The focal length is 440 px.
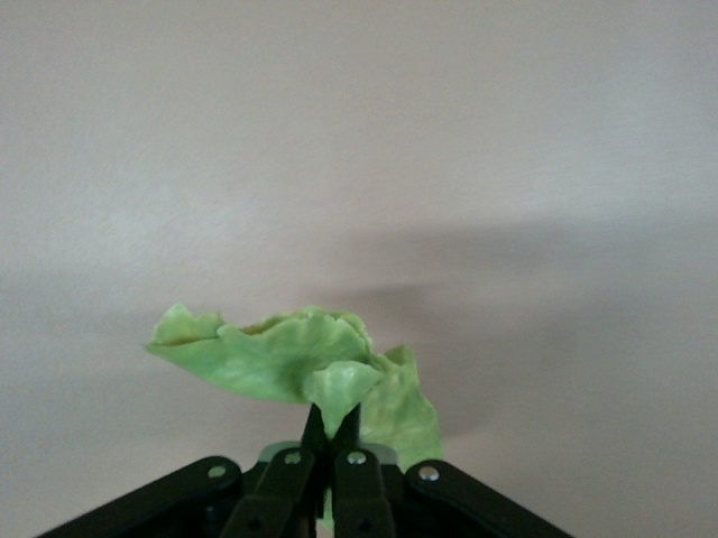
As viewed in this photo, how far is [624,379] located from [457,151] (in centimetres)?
16.9

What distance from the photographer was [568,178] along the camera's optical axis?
0.24 m

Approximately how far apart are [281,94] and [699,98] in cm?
23.6

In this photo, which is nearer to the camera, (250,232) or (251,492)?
(251,492)

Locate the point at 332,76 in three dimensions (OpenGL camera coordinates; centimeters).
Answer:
(-1.6, 10.6, -23.2)

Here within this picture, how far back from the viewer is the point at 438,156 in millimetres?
240

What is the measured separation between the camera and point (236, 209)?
0.775 ft

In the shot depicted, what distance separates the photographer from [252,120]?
0.23 metres

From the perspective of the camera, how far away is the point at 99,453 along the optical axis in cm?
24.5

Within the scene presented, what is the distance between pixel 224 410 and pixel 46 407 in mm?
98

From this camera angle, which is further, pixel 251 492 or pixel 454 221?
pixel 454 221

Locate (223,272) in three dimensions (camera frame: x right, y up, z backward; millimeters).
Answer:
(-76, 1, -239)

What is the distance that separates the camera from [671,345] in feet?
0.85

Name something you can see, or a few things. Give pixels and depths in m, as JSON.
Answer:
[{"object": "lettuce", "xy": [294, 358], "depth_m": 0.137}]

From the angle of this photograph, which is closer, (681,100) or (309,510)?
(309,510)

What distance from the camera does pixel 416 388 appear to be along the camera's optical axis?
5.97 inches

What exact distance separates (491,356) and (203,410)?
0.553 ft

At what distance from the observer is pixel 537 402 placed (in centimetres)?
25.8
